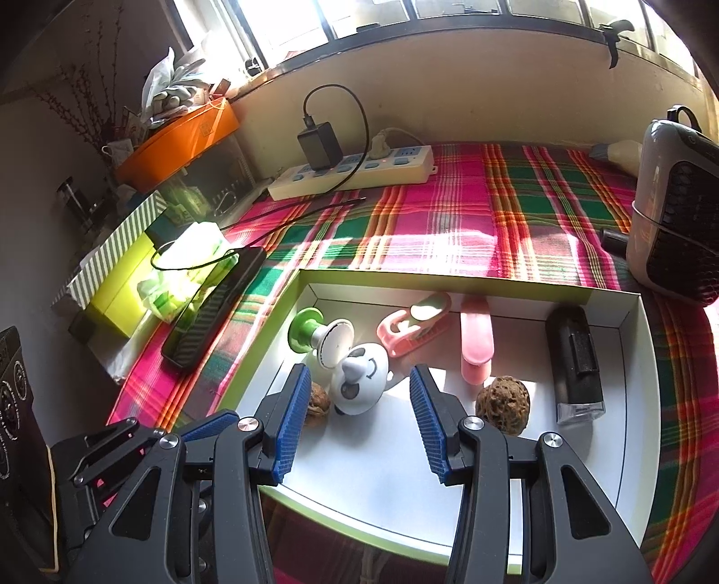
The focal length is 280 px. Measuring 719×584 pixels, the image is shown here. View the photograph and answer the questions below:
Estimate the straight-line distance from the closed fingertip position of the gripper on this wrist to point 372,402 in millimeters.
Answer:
21

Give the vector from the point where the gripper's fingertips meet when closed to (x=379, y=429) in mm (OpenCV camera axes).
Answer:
(11, 36, 15)

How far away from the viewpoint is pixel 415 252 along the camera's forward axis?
0.231 meters

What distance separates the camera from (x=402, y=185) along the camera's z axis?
317 millimetres

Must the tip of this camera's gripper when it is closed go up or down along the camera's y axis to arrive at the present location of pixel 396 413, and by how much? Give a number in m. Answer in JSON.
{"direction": "down", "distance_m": 0.028}

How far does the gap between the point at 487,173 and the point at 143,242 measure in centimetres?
50.7

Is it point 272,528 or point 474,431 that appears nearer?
point 474,431

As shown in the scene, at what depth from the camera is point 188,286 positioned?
292 millimetres

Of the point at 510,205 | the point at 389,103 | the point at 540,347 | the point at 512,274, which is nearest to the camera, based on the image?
the point at 540,347

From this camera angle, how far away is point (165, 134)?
290 mm

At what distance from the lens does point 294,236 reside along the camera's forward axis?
1.031 feet

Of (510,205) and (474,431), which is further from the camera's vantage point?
(510,205)

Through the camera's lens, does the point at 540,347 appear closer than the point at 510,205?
Yes

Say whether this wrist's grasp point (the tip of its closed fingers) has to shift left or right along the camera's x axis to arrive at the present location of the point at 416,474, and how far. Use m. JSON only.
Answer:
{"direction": "right", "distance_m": 0.030}

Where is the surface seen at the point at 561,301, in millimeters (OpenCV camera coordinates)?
(121, 0, 131)

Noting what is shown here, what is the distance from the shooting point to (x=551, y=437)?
63 millimetres

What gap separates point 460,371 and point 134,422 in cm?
19.8

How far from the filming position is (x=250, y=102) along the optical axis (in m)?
0.401

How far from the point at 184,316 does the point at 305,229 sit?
182mm

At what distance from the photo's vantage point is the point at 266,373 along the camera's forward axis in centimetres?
18.1

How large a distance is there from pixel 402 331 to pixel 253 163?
0.529 meters

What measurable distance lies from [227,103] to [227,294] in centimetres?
38.5

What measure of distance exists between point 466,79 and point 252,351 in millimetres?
438

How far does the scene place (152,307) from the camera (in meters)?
0.266

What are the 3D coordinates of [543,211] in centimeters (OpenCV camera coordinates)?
(18.3, -8.8, 21.8)

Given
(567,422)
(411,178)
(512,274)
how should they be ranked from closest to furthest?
(567,422)
(512,274)
(411,178)

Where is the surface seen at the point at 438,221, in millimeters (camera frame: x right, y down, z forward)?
(76, -75, 243)
